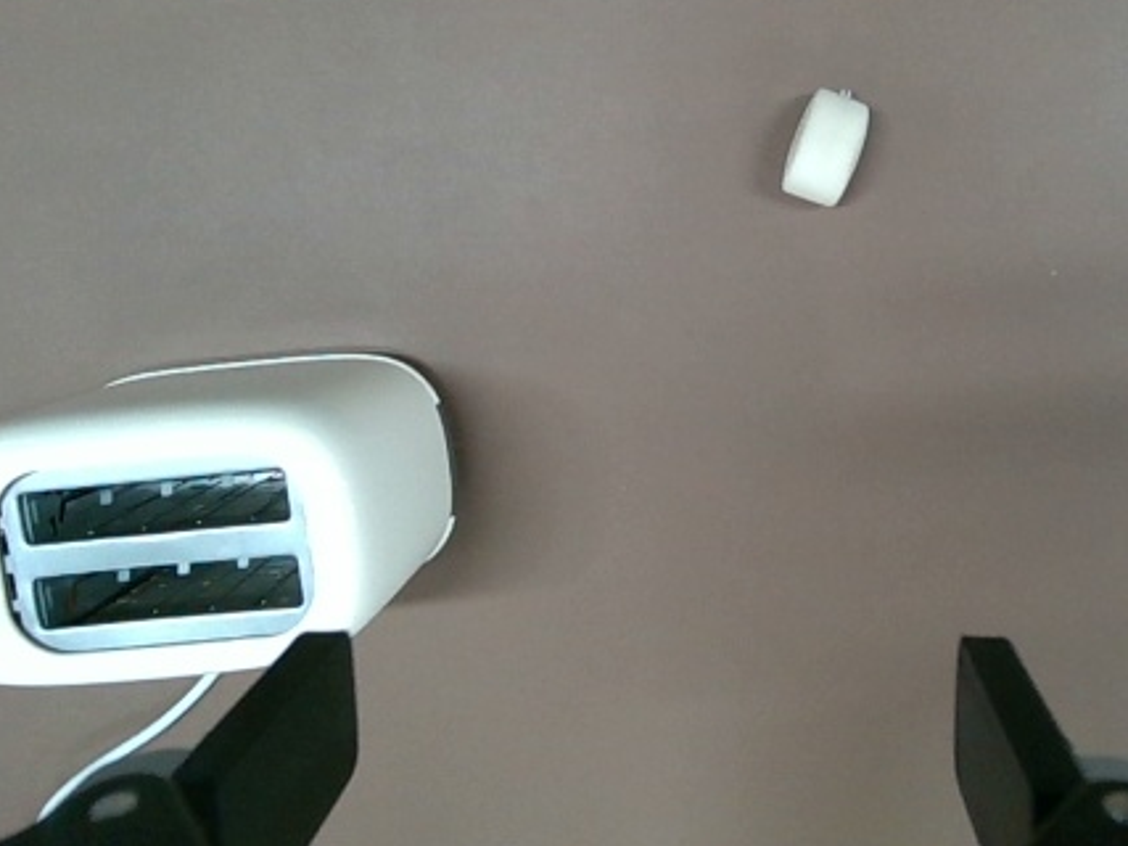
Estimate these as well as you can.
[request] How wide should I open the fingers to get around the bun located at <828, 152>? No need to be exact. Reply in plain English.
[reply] The real-world width of the bun located at <828, 152> is close to 39 mm.
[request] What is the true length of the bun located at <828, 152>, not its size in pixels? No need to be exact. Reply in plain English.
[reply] The real-world length of the bun located at <828, 152> comes to approximately 68 mm.
